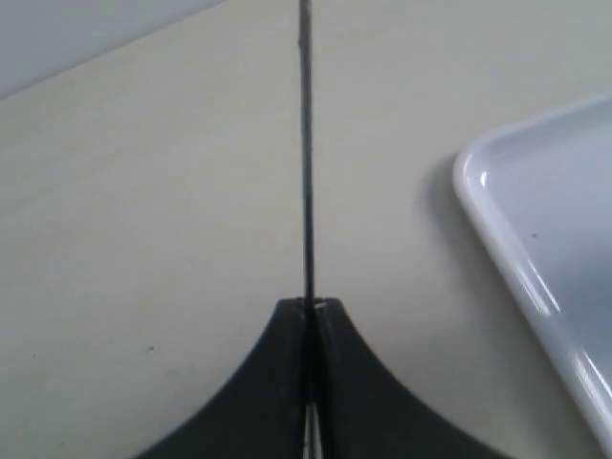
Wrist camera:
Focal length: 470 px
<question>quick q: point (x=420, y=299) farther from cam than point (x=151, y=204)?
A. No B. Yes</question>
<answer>A</answer>
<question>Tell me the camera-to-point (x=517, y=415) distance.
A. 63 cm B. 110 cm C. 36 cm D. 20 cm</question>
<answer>D</answer>
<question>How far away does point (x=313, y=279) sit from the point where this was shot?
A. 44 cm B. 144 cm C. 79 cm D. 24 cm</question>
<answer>D</answer>
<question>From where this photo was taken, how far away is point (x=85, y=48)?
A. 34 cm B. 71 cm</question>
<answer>A</answer>
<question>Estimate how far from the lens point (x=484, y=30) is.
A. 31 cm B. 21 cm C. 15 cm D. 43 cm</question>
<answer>A</answer>
